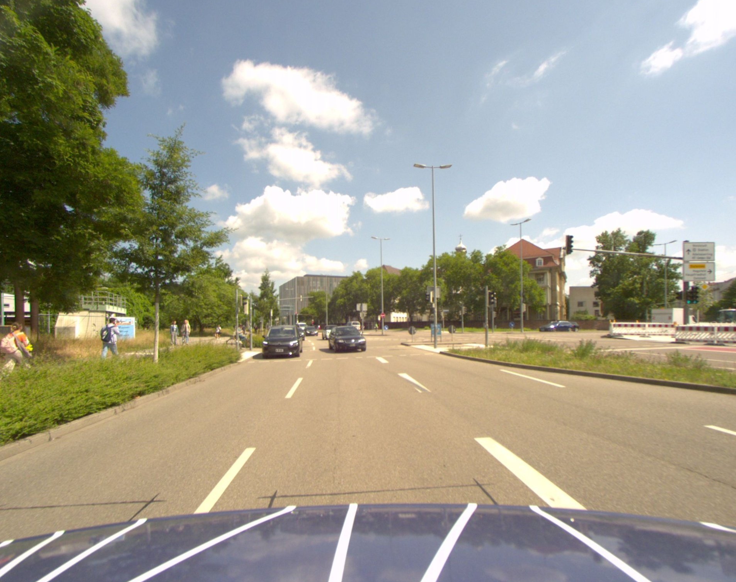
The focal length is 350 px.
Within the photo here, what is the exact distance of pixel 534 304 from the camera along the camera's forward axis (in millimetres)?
78184

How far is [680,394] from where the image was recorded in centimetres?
716

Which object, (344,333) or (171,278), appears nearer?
(171,278)

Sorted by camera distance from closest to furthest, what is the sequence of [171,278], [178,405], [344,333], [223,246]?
[178,405] → [171,278] → [223,246] → [344,333]

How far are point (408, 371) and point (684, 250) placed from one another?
20848 mm

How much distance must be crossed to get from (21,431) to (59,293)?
41.7 feet

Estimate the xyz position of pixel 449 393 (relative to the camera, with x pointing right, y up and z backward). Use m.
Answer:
(1.84, -2.37, -7.96)

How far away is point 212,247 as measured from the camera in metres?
10.5

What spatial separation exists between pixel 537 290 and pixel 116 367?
81.7m

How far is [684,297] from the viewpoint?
22367mm

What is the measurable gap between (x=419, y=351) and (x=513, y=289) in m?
64.4

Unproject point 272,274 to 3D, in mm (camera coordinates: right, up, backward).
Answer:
(-8008, 1264, -29157)

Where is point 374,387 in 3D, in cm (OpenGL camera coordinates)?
(14, -253, -898)

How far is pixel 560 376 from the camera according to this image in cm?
954

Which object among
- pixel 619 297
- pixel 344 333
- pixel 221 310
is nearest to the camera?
pixel 344 333

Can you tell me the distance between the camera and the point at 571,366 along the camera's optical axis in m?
9.90

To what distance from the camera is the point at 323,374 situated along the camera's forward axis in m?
11.7

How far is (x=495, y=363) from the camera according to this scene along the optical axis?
1235cm

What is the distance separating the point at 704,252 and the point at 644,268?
66.4 meters

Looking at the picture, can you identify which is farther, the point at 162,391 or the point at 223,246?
the point at 223,246

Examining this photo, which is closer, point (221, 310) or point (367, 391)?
point (367, 391)

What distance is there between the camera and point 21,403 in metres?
4.80

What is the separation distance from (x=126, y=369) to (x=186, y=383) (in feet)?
6.73
